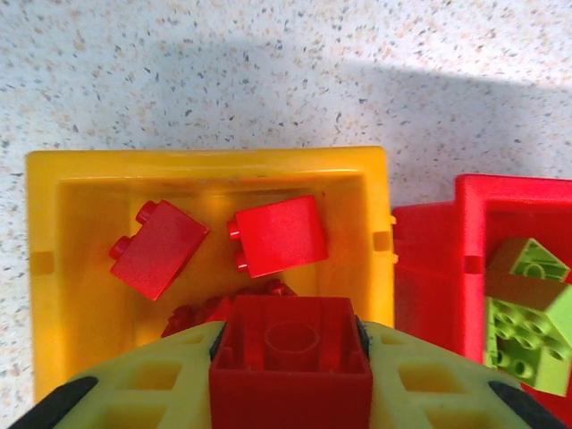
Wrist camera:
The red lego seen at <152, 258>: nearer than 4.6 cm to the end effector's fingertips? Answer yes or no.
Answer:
No
